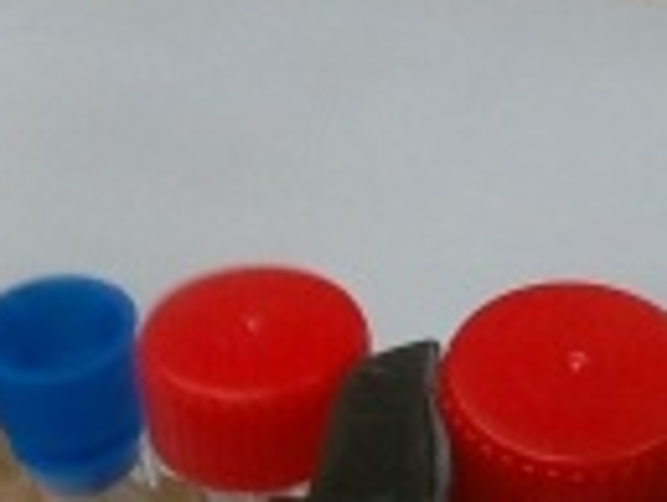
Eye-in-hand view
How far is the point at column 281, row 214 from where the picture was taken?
Maybe 33.7 centimetres.
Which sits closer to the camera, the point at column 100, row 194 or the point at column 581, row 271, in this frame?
The point at column 581, row 271 is closer to the camera.
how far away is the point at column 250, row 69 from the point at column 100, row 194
The distance is about 7.8 centimetres.
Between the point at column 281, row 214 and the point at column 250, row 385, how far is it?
Around 25.9 centimetres.
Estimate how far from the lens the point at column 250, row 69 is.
Approximately 40.4 centimetres.
